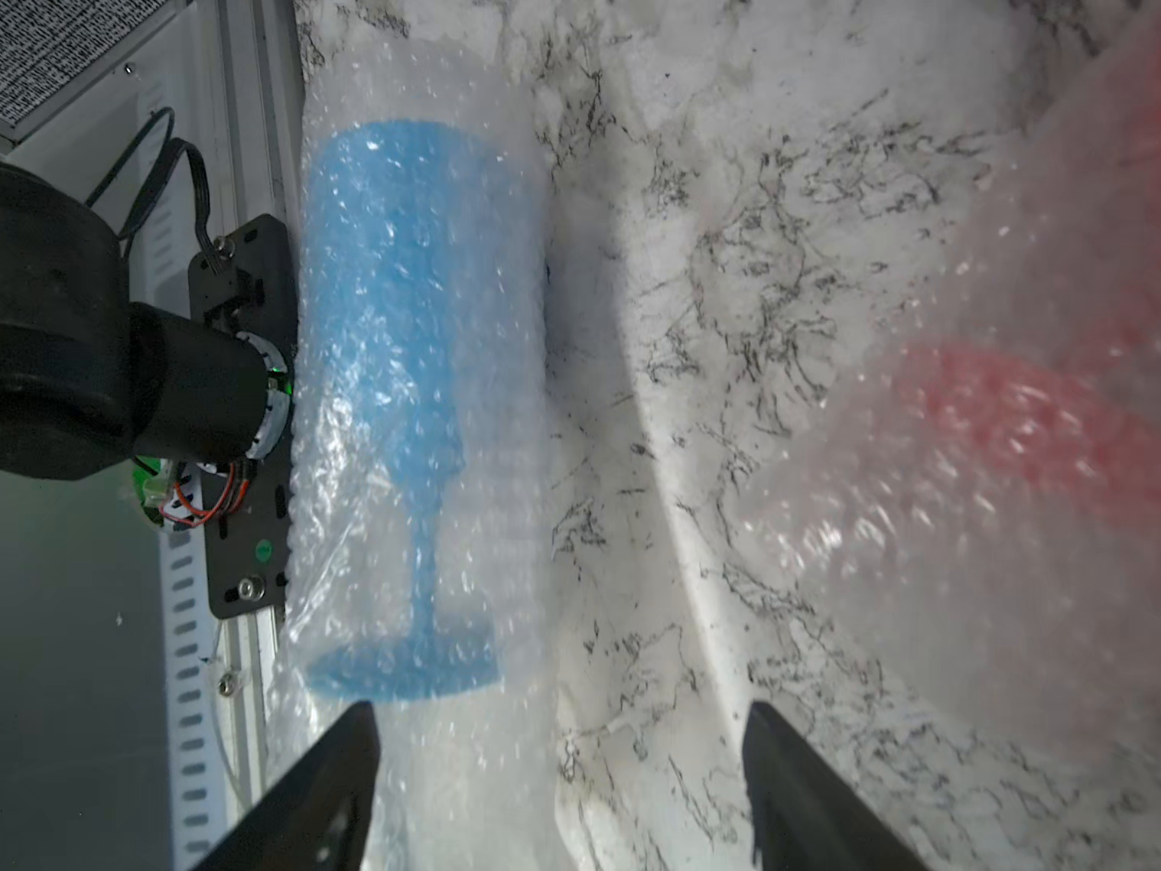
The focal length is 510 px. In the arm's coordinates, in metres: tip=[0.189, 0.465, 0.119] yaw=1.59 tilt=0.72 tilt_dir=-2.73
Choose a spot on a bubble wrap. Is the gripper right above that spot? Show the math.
Bubble wrap: at (1037, 505)
Where the gripper would land: (654, 644)
Gap right in the picture ~ 0.092 m
Gap up in the picture ~ 0.041 m
Picture right, in the arm's axes = (cos(yaw), sin(yaw)) = (cos(1.59), sin(1.59)) = (-0.019, 1.000)
Picture up, in the arm's axes = (-sin(yaw), cos(yaw)) = (-1.000, -0.019)
Move = gap right * picture right + gap up * picture up = 0.092 * (-0.019, 1.000) + 0.041 * (-1.000, -0.019) = (-0.043, 0.091) m
Goal = tip + move = (0.189, 0.465) + (-0.043, 0.091) = (0.146, 0.556) m
Distance to move = sqrt((-0.043)**2 + 0.091**2) = 0.101 m
Lined up (within 0.02 m)? 0.101 >= 0.02, so no
